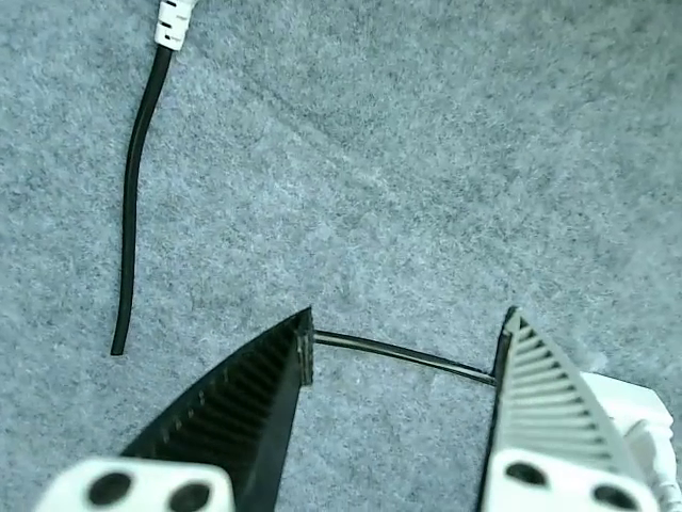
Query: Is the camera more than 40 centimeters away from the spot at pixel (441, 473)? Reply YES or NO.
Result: NO
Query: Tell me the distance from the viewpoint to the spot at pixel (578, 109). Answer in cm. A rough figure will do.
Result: 19 centimeters
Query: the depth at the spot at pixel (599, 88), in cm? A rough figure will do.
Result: 18 centimeters
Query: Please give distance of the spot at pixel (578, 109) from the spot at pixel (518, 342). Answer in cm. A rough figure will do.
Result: 12 centimeters
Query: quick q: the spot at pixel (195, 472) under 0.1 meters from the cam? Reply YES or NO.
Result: YES
